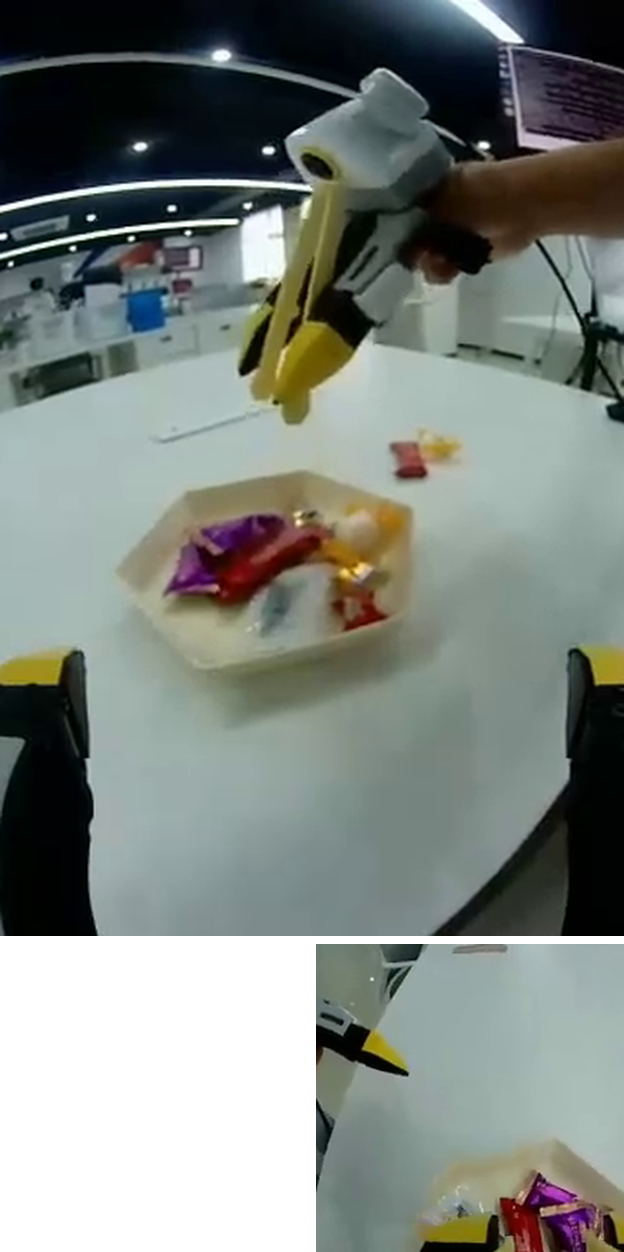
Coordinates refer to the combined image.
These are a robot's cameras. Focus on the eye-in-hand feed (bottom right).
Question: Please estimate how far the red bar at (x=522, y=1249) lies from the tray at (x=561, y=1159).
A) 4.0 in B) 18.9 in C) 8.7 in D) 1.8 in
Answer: A

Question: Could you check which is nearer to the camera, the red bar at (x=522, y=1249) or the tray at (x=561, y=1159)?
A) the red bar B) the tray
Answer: A

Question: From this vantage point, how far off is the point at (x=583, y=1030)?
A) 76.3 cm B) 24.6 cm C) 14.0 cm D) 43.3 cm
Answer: D

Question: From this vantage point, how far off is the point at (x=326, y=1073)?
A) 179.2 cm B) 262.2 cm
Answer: A

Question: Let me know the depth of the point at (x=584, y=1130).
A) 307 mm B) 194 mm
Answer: A

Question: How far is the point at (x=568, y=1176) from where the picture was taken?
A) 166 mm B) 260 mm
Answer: B

